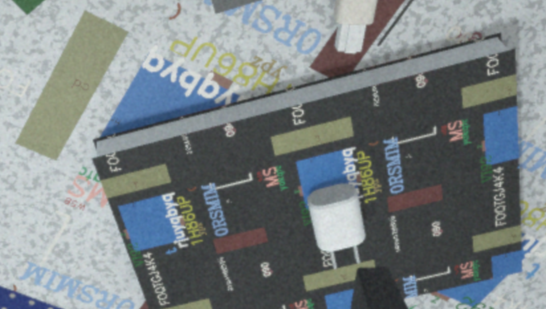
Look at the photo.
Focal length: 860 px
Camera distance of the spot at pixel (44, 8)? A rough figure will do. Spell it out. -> four hundred three millimetres
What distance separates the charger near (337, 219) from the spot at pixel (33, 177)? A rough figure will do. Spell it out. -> one hundred sixty-three millimetres
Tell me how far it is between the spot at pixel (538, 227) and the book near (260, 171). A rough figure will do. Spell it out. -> one hundred eighty millimetres
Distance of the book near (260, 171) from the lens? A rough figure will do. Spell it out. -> four hundred forty-eight millimetres
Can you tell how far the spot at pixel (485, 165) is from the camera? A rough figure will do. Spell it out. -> four hundred sixty-eight millimetres
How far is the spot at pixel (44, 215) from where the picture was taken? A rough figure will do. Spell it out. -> four hundred sixty-five millimetres
